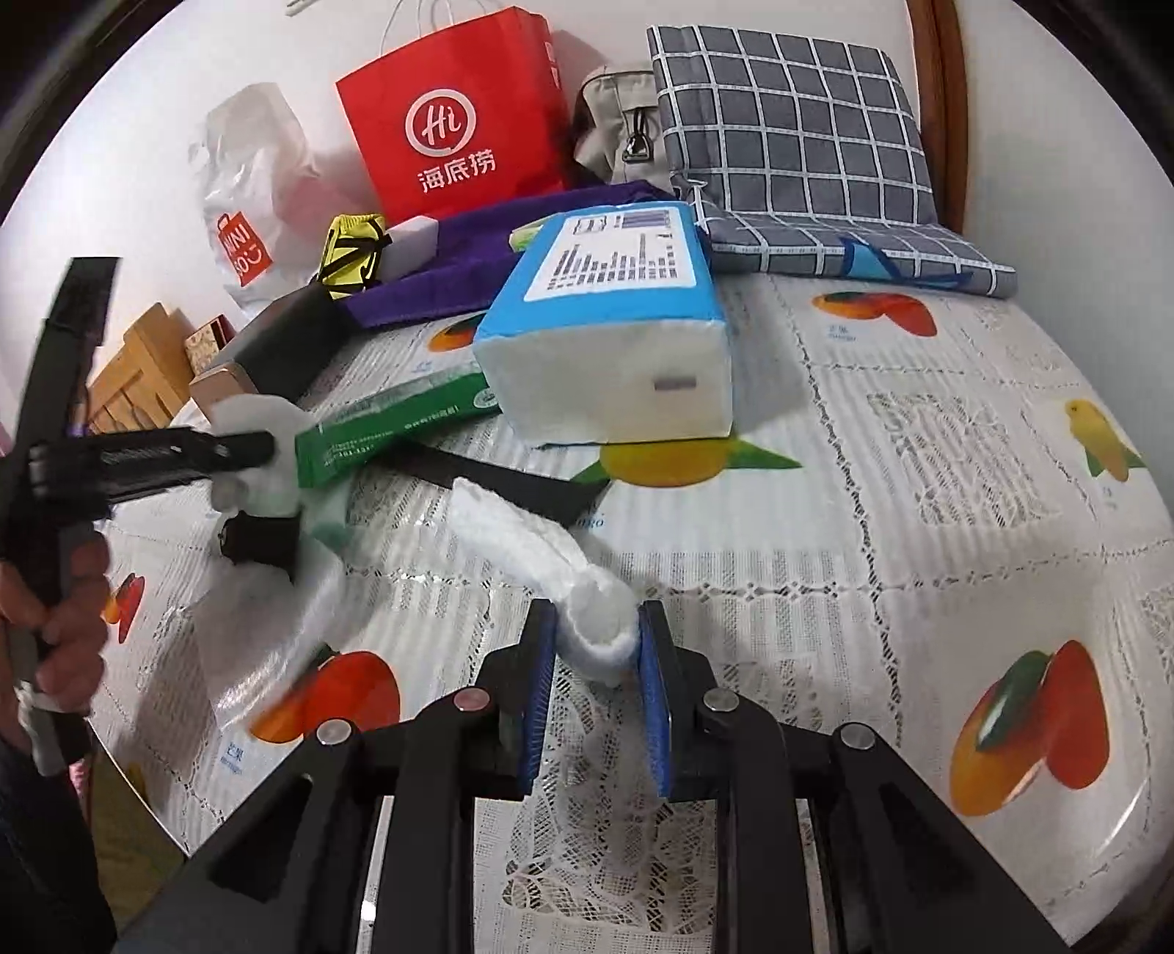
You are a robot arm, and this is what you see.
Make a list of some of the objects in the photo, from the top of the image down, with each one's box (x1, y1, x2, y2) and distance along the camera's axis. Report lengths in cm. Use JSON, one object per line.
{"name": "purple cloth", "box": [340, 181, 672, 329], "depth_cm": 38.4}
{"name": "blue tissue pack", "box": [473, 201, 733, 446], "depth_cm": 14.0}
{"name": "yellow black pouch", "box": [318, 214, 392, 299], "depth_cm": 33.2}
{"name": "green packet", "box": [295, 314, 499, 488], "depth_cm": 21.1}
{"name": "white plastic bag", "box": [186, 536, 346, 730], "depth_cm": 14.5}

